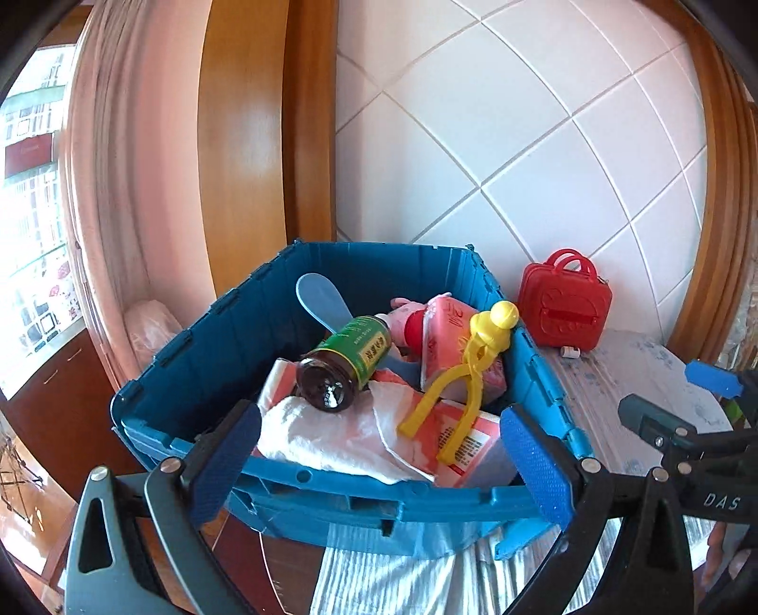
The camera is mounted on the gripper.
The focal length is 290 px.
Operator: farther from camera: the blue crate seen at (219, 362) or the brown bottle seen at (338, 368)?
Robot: blue crate
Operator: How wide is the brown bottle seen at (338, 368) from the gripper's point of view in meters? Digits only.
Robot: 0.046
